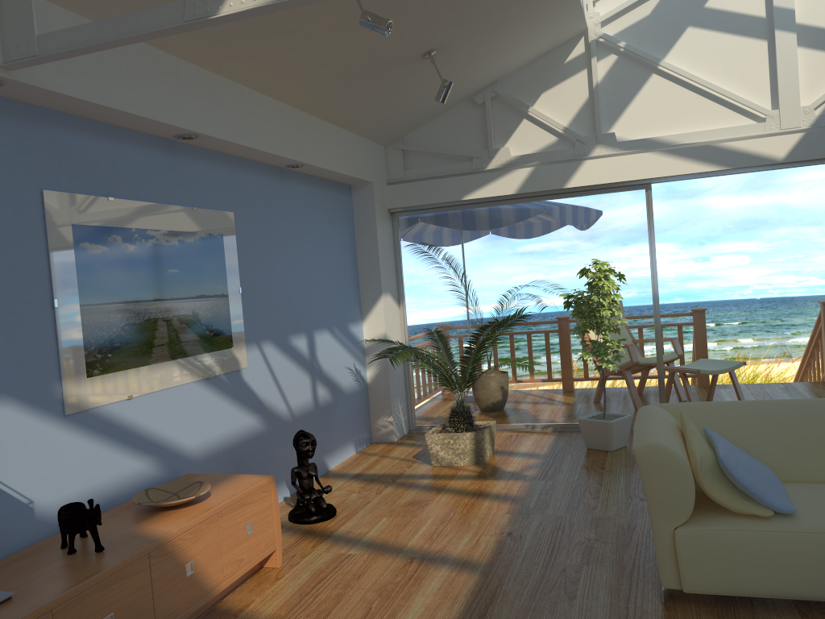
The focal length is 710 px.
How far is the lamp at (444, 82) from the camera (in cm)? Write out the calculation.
Endpoints: (430, 50), (444, 103)
Real span: about 37.5 cm
Apparent span = sqrt((444 - 430)^2 + (103 - 50)^2) = 55 px
Depth = focal length * real span / apparent span = 710 * 37.5 / 55 = 484.1 cm
